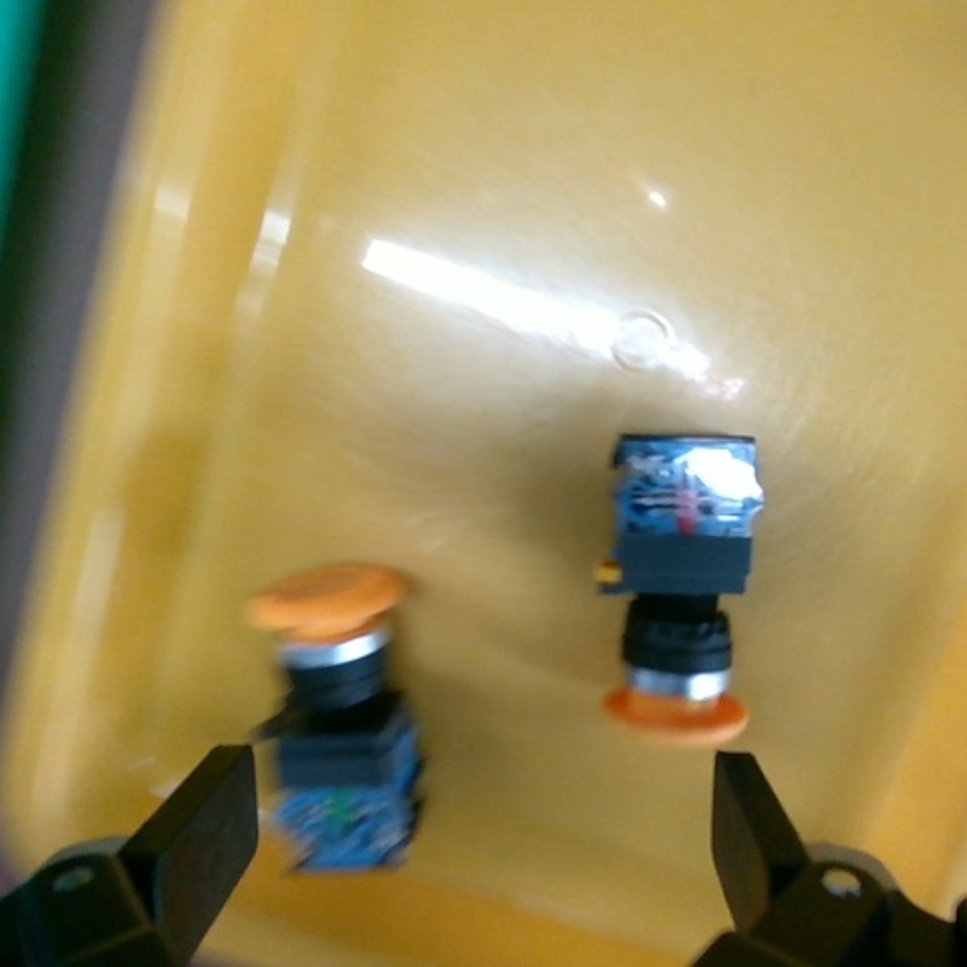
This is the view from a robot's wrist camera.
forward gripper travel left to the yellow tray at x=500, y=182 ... 6 centimetres
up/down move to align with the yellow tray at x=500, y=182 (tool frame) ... 14 centimetres up
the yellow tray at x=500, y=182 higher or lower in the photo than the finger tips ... higher
